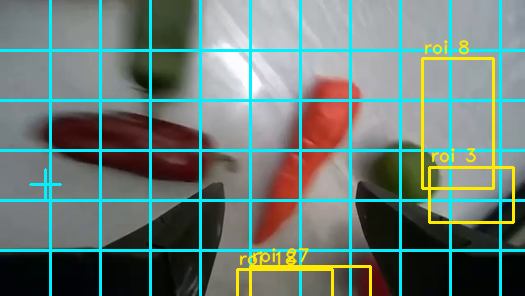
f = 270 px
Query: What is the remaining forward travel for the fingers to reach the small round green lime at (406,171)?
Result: Roughly 9.8 cm ahead of the tips.
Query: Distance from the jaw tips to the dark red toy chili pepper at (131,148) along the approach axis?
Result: I'd say 7.9 cm.
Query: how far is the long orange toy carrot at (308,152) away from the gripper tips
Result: It's 10.0 cm.
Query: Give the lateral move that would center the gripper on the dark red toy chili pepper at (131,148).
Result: Roughly 10.6 cm to the left.
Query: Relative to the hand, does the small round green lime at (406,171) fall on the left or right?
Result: Right, that's it.
